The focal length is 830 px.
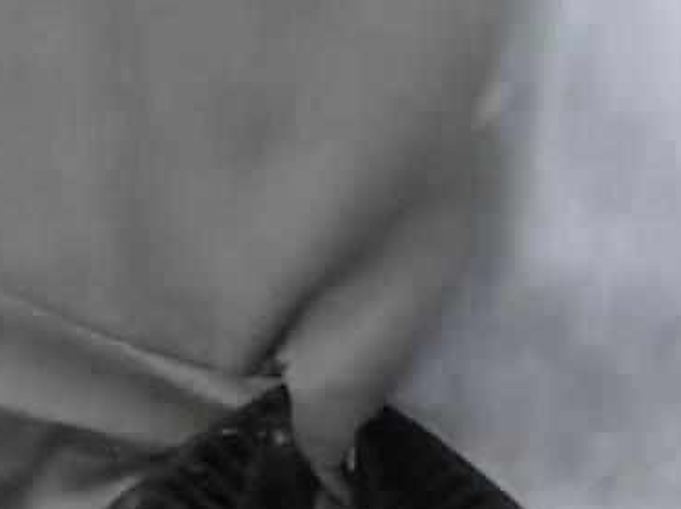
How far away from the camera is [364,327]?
0.354 feet

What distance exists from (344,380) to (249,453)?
0.053ft

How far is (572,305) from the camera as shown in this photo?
4.01 inches

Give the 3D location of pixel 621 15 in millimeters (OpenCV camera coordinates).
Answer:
(27, -23, 79)

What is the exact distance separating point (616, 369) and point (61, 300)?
0.079 m

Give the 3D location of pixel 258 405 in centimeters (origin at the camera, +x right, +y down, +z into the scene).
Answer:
(-1.2, 2.2, 11.8)

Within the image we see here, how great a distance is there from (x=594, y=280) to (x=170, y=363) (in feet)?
0.210

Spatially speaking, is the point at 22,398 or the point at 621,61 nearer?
the point at 621,61

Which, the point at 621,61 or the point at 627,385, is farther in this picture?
the point at 627,385

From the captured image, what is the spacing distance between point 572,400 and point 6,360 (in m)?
0.082

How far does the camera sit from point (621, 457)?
11.7 cm

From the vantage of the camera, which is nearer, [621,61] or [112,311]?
[621,61]

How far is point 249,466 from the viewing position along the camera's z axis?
0.108 meters

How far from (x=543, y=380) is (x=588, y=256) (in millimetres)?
22

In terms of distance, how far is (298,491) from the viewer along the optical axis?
12.3 centimetres

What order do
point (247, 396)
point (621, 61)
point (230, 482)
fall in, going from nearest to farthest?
1. point (621, 61)
2. point (230, 482)
3. point (247, 396)

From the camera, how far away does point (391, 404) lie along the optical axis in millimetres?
118

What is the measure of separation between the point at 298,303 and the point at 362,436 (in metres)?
0.022

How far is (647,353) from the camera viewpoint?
0.104 m

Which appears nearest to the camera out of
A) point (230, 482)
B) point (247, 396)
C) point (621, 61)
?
point (621, 61)

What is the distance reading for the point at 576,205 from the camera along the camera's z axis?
0.093 m

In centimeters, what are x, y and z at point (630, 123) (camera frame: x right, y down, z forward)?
(3.0, -1.4, 8.6)

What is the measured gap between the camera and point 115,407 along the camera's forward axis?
127 millimetres
